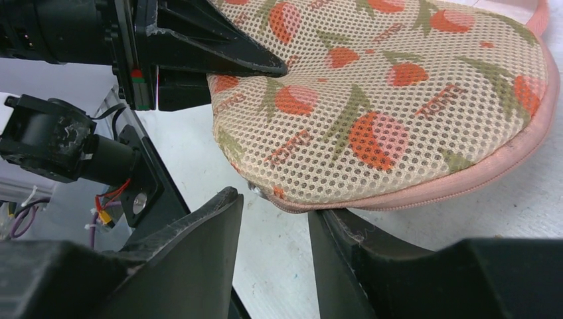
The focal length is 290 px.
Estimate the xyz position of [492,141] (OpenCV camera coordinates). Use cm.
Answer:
(8.5, -0.7, 11.4)

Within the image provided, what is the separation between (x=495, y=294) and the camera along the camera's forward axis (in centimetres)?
3.0

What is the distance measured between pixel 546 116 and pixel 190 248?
0.484 feet

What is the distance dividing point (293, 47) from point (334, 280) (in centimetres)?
15.0

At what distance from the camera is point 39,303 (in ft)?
0.097

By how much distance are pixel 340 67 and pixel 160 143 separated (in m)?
0.329

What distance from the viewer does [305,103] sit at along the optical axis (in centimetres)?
14.4

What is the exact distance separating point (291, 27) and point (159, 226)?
0.897ft

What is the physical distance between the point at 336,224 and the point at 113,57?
15.7 centimetres

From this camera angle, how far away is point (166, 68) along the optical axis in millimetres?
162

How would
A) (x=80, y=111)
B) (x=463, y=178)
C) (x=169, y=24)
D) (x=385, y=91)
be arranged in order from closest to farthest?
(x=463, y=178) → (x=385, y=91) → (x=169, y=24) → (x=80, y=111)

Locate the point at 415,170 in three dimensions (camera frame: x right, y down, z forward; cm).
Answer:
(5.4, 0.4, 11.4)

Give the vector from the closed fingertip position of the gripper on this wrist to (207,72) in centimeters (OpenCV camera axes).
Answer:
(-3.9, -6.9, 2.0)

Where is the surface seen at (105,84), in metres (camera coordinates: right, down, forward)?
(-0.378, -0.163, 0.621)

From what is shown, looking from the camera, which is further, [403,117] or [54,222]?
[54,222]

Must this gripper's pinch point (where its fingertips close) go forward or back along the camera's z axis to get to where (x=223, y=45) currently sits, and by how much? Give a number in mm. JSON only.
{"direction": "forward", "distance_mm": 20}

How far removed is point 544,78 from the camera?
122 millimetres

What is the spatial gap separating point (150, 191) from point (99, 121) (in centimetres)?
34.0

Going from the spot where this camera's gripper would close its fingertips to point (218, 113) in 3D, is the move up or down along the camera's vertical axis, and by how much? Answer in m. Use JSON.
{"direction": "up", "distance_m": 0.043}

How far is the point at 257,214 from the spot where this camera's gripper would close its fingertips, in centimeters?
11.5

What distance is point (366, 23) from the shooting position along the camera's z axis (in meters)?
0.179

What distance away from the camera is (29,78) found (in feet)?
1.791

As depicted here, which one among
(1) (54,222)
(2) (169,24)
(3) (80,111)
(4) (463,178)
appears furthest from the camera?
(1) (54,222)

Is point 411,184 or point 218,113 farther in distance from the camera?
point 218,113

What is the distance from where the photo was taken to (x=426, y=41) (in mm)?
154

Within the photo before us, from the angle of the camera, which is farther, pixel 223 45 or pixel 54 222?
pixel 54 222

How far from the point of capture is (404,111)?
0.420 feet
